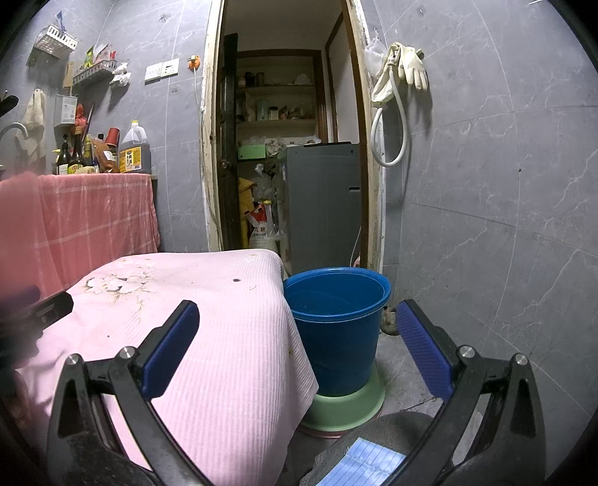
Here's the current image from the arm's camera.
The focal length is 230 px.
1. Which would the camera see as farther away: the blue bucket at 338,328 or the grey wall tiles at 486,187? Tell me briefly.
The grey wall tiles, by depth.
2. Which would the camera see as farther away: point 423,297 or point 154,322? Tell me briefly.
Point 423,297, by depth.
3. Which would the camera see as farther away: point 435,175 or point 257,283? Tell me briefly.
Point 435,175, by depth.
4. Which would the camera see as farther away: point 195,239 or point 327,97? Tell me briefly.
Point 327,97, by depth.
